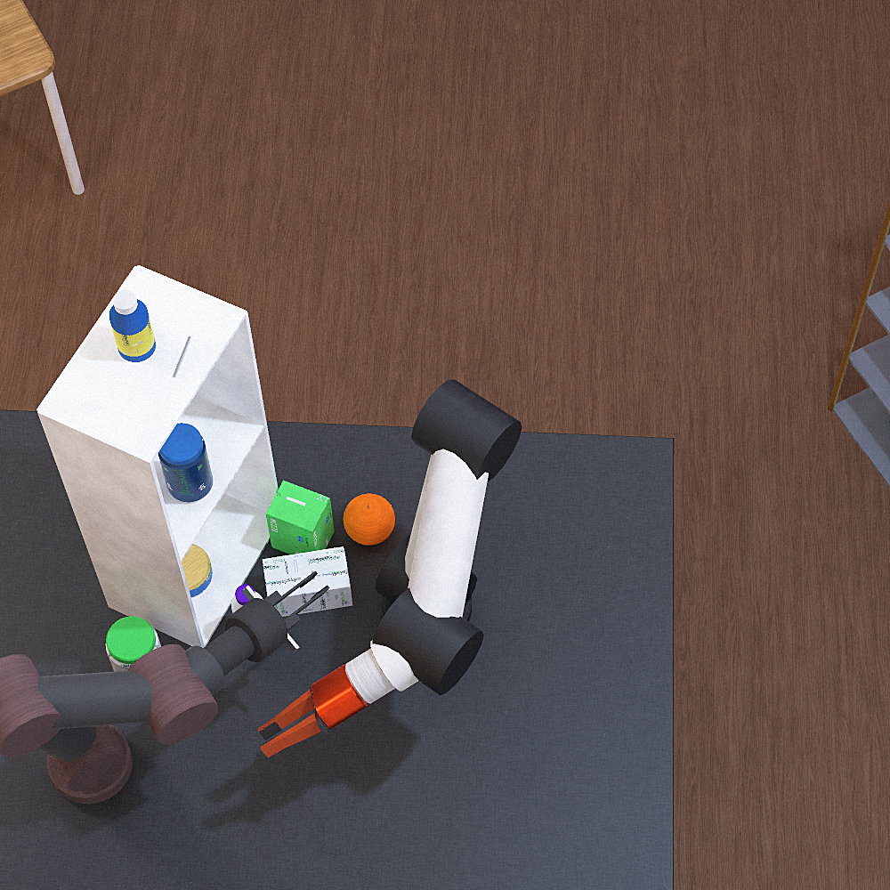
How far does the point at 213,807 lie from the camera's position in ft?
10.187

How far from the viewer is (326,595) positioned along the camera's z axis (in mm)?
3217

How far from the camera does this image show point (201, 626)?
3.244 metres

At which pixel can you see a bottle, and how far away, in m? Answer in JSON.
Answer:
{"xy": [132, 327], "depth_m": 2.697}

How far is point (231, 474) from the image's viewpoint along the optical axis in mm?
3029

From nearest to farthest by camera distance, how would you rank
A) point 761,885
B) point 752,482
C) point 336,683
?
point 336,683 → point 761,885 → point 752,482

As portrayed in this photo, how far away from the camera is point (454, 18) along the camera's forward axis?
5.077m

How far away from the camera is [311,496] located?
127.06 inches

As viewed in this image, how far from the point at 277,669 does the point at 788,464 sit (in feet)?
5.345

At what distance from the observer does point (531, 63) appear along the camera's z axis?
5.005 meters

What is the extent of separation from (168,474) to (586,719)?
2.474 feet

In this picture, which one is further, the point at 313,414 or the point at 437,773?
the point at 313,414

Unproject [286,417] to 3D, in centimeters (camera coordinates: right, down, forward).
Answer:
(-34.9, -6.0, 452.8)

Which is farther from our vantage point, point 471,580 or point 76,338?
point 76,338

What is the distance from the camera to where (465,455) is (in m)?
2.886

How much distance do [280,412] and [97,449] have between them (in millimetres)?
1801

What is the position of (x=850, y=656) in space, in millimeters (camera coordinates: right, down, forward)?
(834, 435, 4239)

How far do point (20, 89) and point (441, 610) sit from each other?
2589mm
